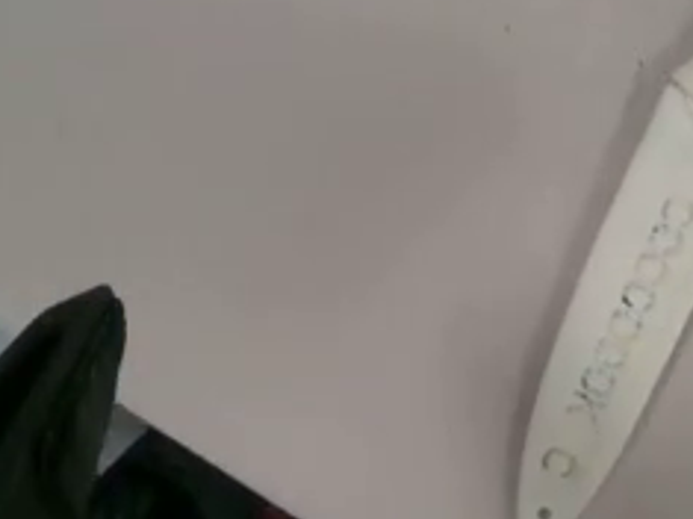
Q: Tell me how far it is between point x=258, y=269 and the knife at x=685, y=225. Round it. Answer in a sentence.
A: The actual distance between point x=258, y=269 and the knife at x=685, y=225 is close to 0.10 metres.
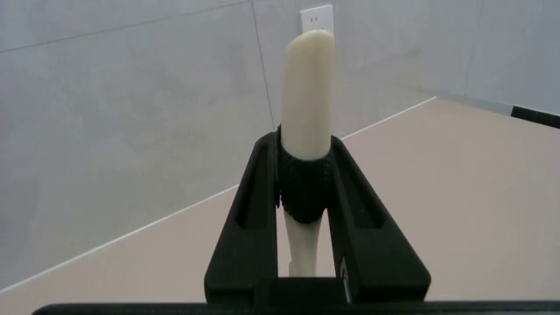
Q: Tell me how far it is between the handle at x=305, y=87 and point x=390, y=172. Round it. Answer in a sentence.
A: The actual distance between the handle at x=305, y=87 and point x=390, y=172 is close to 0.51 metres.
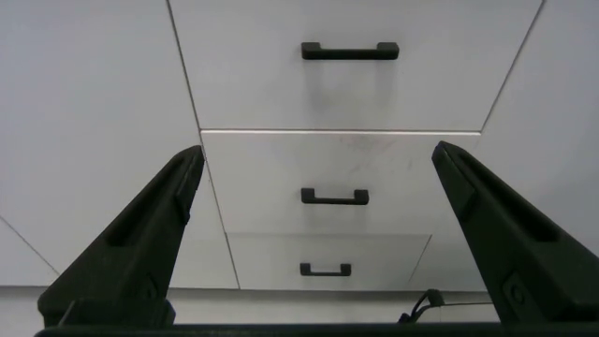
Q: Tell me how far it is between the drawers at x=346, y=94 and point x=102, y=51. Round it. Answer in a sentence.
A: The actual distance between the drawers at x=346, y=94 and point x=102, y=51 is close to 0.28 metres.
